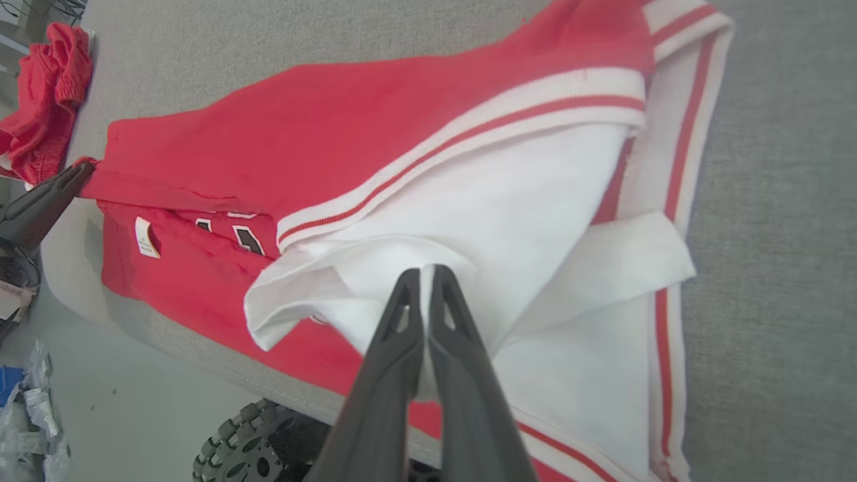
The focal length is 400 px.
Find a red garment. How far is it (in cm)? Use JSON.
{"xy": [27, 142], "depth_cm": 41.6}
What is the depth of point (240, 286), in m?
0.236
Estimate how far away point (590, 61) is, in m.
0.119
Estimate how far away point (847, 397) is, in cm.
10.7
